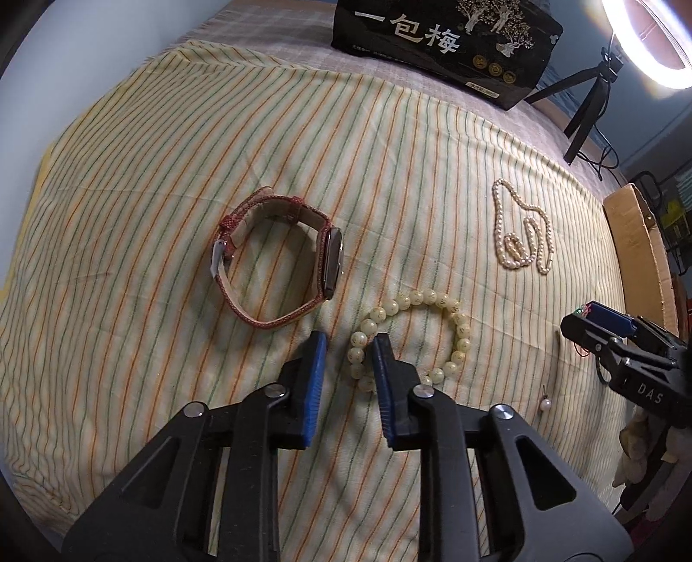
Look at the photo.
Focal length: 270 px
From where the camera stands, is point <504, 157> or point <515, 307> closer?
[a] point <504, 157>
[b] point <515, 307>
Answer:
b
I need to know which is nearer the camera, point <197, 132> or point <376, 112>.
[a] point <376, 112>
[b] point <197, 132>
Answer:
b
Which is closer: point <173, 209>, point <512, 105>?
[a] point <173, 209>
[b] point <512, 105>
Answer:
a
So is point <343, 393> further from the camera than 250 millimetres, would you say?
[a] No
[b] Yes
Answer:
a
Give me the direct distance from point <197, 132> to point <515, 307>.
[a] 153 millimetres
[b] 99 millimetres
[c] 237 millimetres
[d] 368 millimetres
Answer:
c
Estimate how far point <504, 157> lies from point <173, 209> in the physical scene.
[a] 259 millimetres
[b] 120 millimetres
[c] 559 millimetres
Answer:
a
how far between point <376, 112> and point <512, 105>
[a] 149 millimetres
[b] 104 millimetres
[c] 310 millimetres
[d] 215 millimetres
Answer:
d
